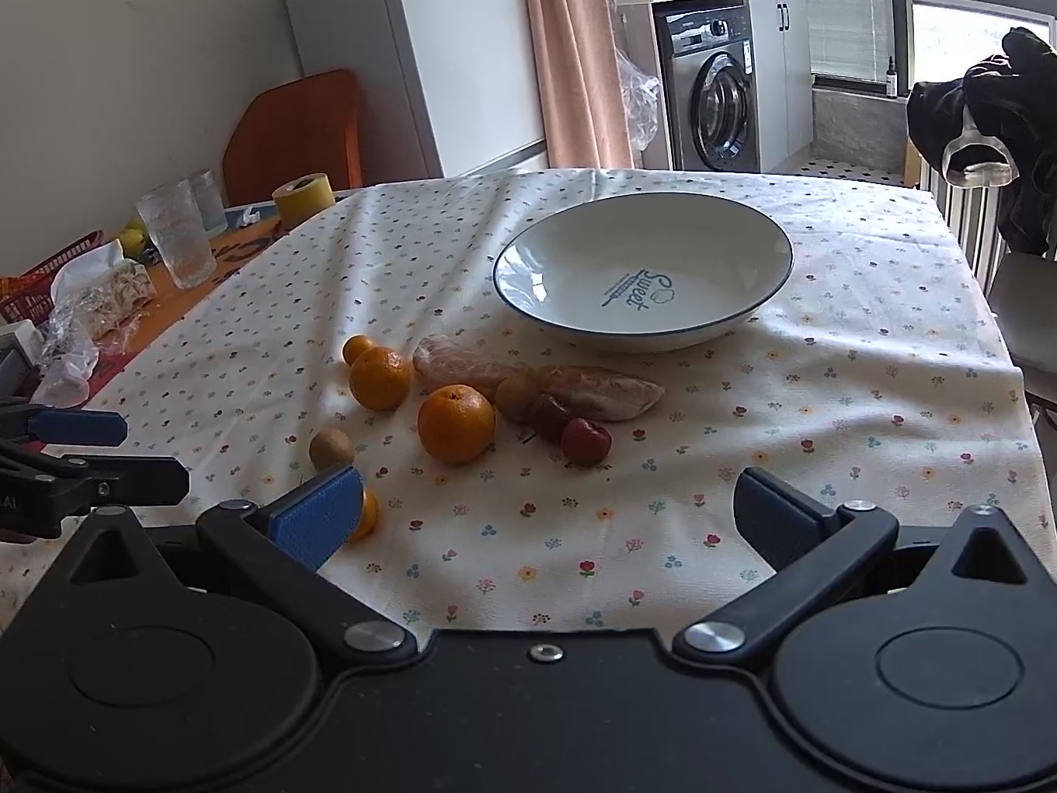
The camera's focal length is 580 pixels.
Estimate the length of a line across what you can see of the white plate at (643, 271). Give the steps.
Actual span ≈ 19.9 cm
Edge pixels: (496, 284), (791, 261)
Span in pixels = √((791 - 496)² + (284 - 261)²) = 296 px
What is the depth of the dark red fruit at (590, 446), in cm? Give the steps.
Actual span ≈ 2.5 cm
Edge pixels: (562, 433), (607, 455)
Span in pixels = √((607 - 562)² + (455 - 433)²) = 50 px
Distance from the camera = focal length × actual span / span in pixels = 580 × 2.5 / 50 = 29.0 cm
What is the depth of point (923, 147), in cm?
100.7
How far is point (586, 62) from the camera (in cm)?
134.9
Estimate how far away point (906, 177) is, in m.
2.094
